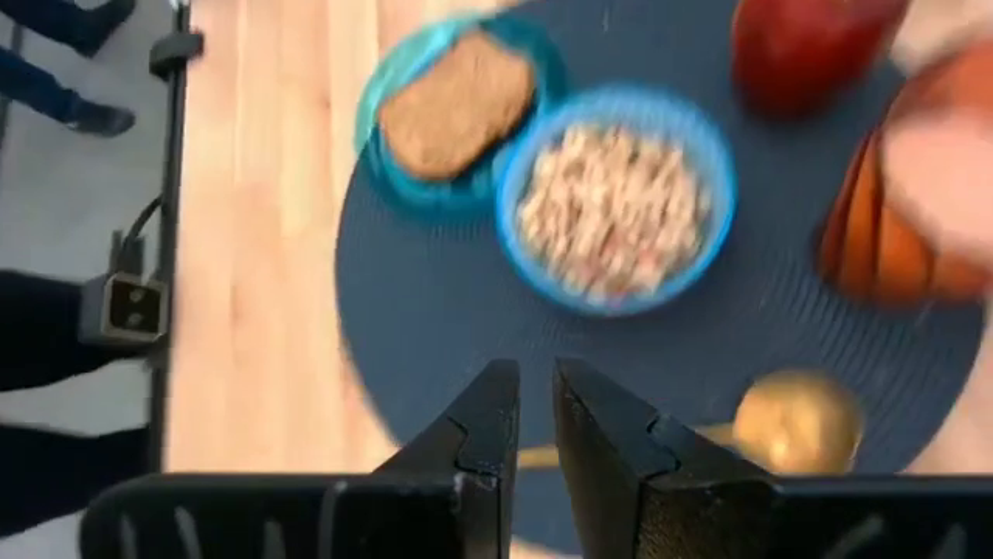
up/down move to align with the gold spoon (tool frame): down by 10.4 cm
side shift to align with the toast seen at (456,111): left by 3.6 cm
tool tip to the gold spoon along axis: 11.3 cm
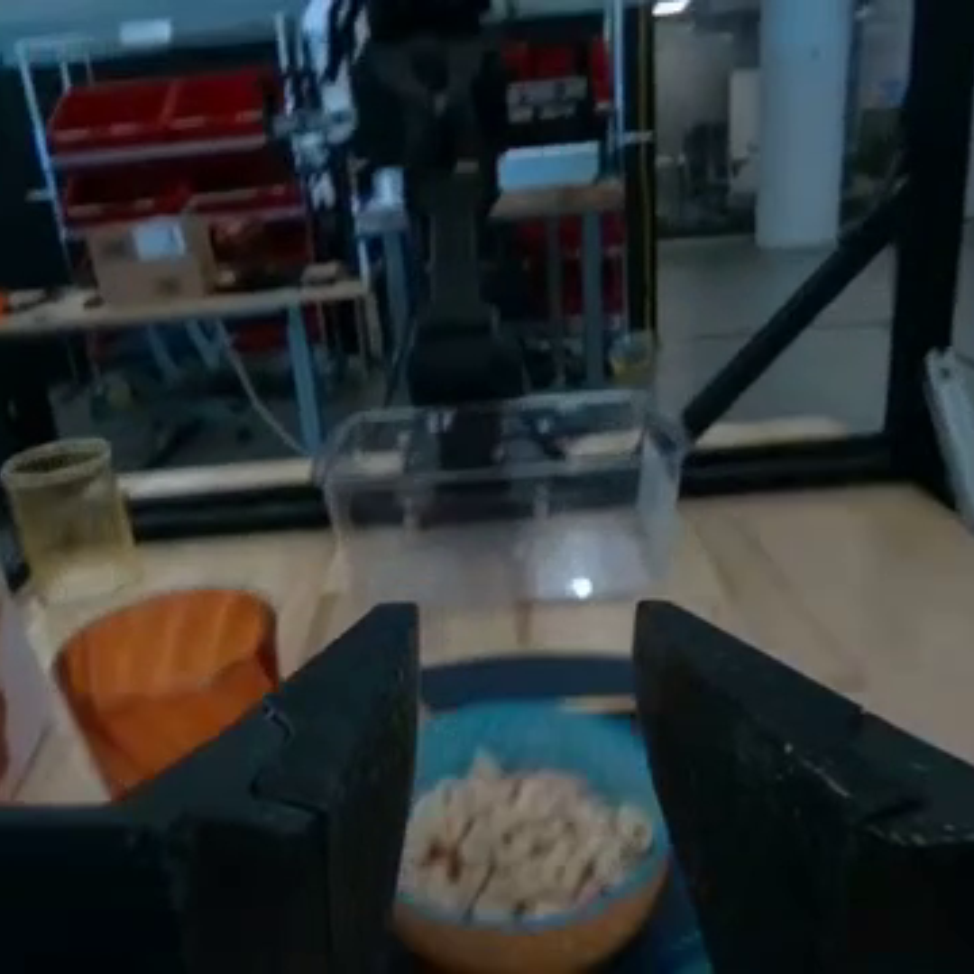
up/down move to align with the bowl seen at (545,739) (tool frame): down by 17.5 cm
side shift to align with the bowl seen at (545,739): right by 2.5 cm
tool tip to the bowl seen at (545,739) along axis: 22.5 cm
